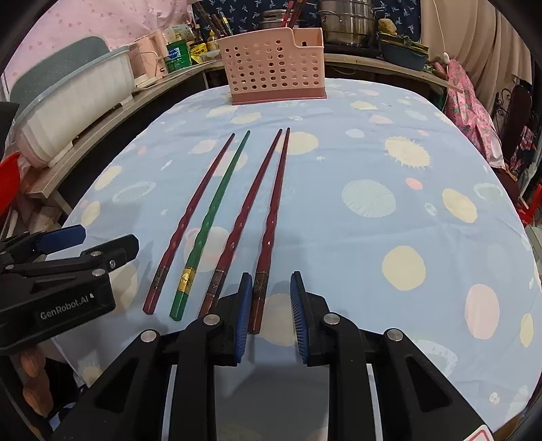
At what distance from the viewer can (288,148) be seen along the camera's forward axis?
0.741 ft

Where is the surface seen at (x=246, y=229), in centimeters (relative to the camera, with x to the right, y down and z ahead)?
(-2.0, 0.1, 16.3)

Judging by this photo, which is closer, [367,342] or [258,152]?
[367,342]

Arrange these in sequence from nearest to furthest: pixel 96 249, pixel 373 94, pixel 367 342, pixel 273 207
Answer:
pixel 367 342 < pixel 96 249 < pixel 273 207 < pixel 373 94

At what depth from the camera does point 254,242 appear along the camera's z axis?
155mm

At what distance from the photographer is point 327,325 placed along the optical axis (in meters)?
0.072

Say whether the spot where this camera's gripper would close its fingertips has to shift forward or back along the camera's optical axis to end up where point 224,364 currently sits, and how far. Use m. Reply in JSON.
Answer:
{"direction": "back", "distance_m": 0.064}

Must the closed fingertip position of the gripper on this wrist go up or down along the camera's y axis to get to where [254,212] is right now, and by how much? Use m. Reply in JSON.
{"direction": "up", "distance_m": 0.049}

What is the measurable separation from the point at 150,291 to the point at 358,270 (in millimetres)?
152

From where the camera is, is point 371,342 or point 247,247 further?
point 247,247

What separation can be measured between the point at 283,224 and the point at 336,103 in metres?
0.273

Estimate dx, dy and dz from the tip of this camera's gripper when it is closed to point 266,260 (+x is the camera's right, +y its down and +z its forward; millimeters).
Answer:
(-5, -14, 14)

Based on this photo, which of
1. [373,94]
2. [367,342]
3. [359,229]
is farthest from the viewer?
[373,94]

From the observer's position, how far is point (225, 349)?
6.6 centimetres

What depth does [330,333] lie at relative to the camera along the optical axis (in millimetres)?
71

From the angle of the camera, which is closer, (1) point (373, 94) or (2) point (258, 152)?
(2) point (258, 152)

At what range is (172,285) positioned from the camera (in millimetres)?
141

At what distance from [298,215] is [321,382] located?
0.120 meters

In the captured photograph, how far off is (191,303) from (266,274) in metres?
0.056

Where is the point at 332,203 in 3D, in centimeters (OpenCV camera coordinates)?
(5.0, -2.0, 16.8)

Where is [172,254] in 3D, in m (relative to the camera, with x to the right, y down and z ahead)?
(-0.081, 0.022, 0.157)

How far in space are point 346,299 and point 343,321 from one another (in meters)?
0.050

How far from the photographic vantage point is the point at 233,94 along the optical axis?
0.347 m

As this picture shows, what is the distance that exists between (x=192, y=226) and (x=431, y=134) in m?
0.346

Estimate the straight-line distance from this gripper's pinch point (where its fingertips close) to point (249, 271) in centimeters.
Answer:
2.2

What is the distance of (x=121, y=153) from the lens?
325 millimetres

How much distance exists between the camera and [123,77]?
0.360 metres
